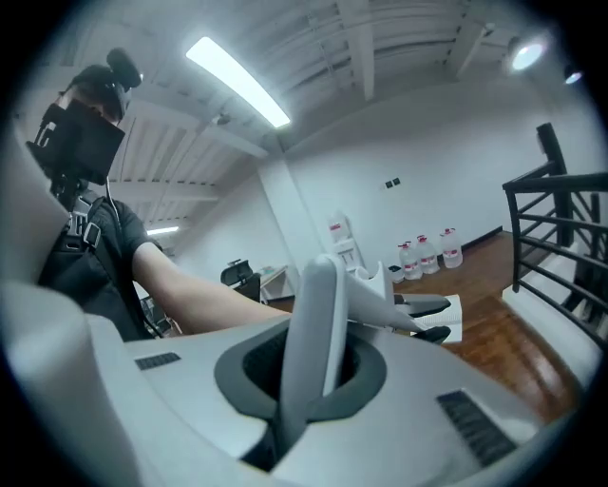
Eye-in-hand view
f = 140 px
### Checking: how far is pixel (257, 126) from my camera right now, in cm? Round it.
186

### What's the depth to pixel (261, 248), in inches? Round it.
112

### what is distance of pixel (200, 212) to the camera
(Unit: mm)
3353

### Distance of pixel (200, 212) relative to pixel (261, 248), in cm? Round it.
221

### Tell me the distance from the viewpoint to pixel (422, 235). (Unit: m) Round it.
1.75

